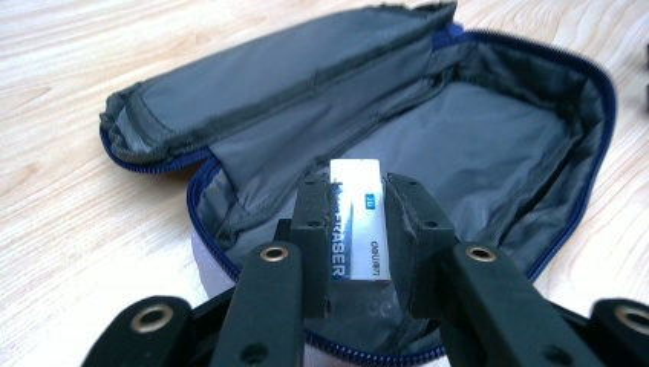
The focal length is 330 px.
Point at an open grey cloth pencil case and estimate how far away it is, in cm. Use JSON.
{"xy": [475, 146], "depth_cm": 19.2}
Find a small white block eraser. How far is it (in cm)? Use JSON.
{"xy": [357, 222], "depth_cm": 10.0}
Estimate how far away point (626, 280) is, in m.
0.163
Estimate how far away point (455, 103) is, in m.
0.217
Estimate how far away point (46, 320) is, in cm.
13.4
